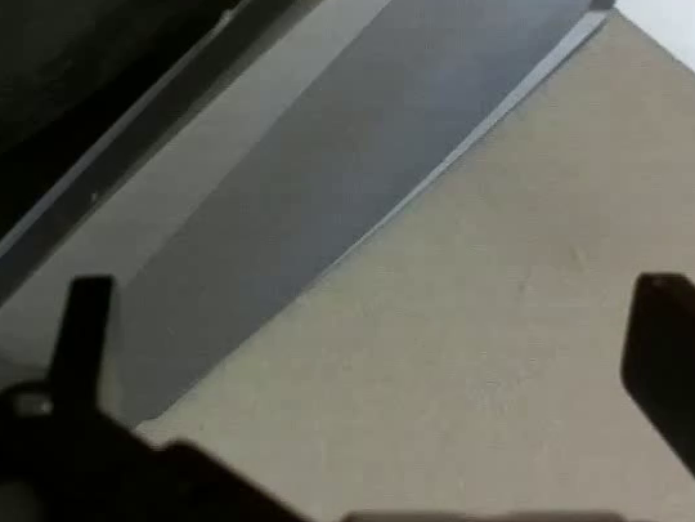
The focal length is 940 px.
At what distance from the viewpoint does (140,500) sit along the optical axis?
8.9 centimetres

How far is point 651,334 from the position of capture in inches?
6.46

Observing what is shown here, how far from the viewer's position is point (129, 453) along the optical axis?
4.05 inches

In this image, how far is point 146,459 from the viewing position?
0.315 ft
